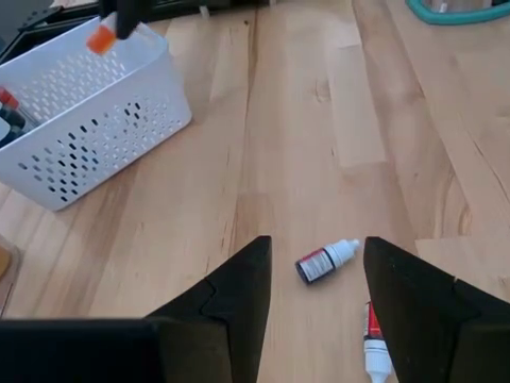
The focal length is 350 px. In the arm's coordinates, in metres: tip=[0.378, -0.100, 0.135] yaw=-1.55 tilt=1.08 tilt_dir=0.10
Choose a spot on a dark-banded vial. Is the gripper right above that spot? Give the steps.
Dark-banded vial: at (325, 261)
Going straight down, the gripper lands at: (338, 371)
Error right in the image ≈ -0.003 m
Error up in the image ≈ 0.066 m
Image right, in the arm's axes = (cos(yaw), sin(yaw)) = (cos(-1.55), sin(-1.55)) = (0.021, -1.000)
Image up, in the arm's axes = (-sin(yaw), cos(yaw)) = (1.000, 0.021)
Move = error right × image right + error up × image up = -0.003 × (0.021, -1.000) + 0.066 × (1.000, 0.021) = (0.066, 0.004) m
Goal = tip + move = (0.378, -0.100) + (0.066, 0.004) = (0.444, -0.096) m
Length of the move = √(0.066² + 0.004²) = 0.066 m
Lined up (within 0.02 m)? 0.066 ≥ 0.02, so no
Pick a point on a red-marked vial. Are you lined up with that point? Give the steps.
Red-marked vial: at (373, 346)
Going straight down, the gripper lands at: (338, 371)
Error right in the image ≈ 0.021 m
Error up in the image ≈ 0.009 m
Image right, in the arm's axes = (cos(yaw), sin(yaw)) = (cos(-1.55), sin(-1.55)) = (0.021, -1.000)
Image up, in the arm's axes = (-sin(yaw), cos(yaw)) = (1.000, 0.021)
Move = error right × image right + error up × image up = 0.021 × (0.021, -1.000) + 0.009 × (1.000, 0.021) = (0.009, -0.021) m
Goal = tip + move = (0.378, -0.100) + (0.009, -0.021) = (0.387, -0.121) m
Length of the move = √(0.009² + (-0.021)²) = 0.023 m
Lined up (within 0.02 m)? 0.023 ≥ 0.02, so no
